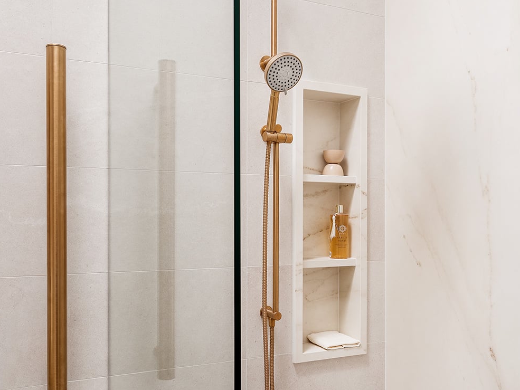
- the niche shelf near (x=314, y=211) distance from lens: 184 centimetres.
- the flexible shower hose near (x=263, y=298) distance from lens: 163 centimetres.
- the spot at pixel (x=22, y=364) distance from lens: 141 centimetres.
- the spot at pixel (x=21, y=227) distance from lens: 140 centimetres.
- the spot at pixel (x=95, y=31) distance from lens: 146 centimetres.
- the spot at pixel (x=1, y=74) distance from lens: 137 centimetres.
